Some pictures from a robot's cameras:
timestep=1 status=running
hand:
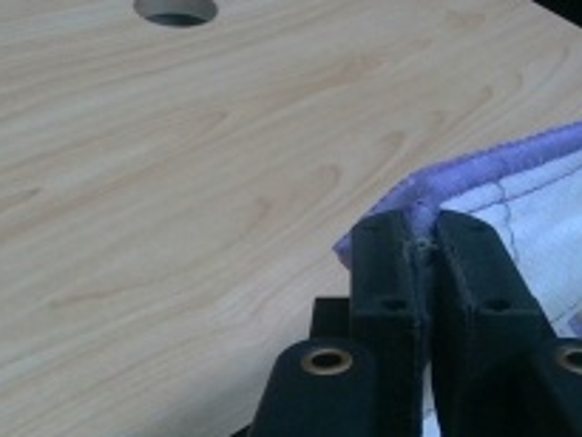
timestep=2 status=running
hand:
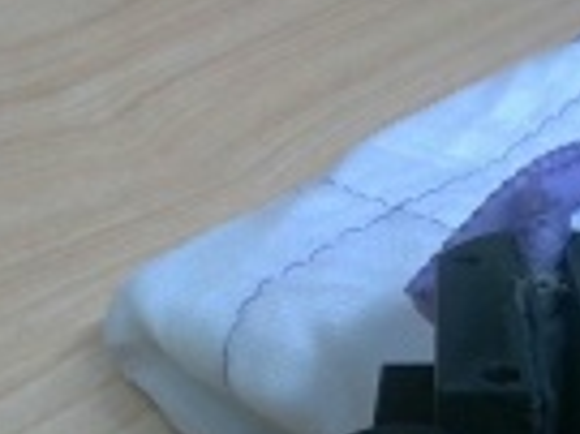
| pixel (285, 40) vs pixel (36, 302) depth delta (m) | 0.067 |
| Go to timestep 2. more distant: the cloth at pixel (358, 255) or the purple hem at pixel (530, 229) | cloth |
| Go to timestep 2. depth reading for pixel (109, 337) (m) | 0.184 |
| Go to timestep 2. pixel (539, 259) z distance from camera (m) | 0.092 |
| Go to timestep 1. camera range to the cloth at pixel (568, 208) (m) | 0.124 |
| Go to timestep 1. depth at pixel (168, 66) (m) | 0.346 |
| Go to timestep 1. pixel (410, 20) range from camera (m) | 0.419 |
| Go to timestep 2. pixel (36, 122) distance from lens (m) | 0.228 |
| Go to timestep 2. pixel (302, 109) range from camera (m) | 0.240 |
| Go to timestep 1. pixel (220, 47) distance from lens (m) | 0.367 |
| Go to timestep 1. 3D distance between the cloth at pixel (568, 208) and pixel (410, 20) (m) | 0.324 |
